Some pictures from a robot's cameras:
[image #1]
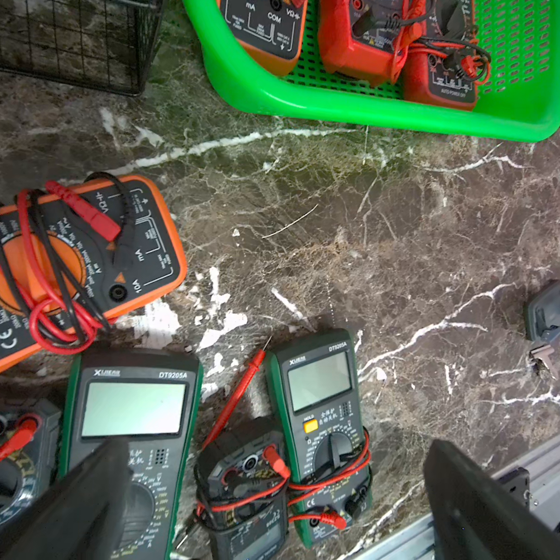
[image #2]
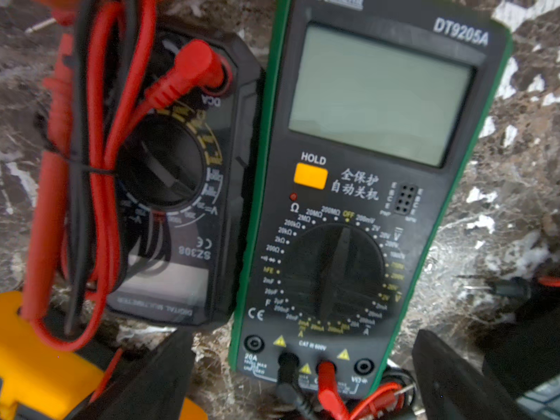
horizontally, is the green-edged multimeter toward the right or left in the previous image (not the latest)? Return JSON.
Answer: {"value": "left"}
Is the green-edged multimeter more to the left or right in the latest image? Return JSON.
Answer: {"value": "right"}
